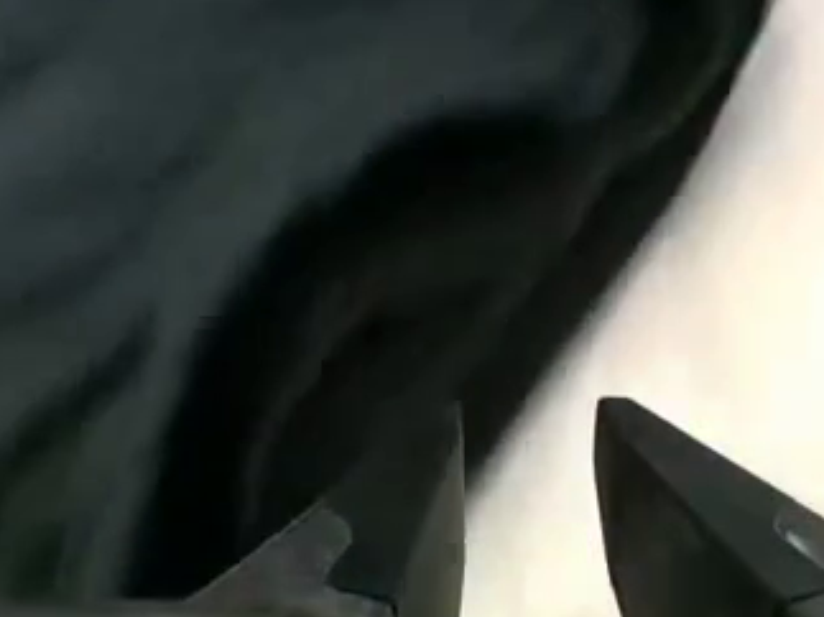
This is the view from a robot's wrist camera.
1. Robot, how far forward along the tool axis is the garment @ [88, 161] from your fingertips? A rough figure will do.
I'd say 14 cm.
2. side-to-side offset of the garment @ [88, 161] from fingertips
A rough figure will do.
Maybe 12 cm to the left.
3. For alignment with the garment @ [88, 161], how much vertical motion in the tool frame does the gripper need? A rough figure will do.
About 1 cm up.
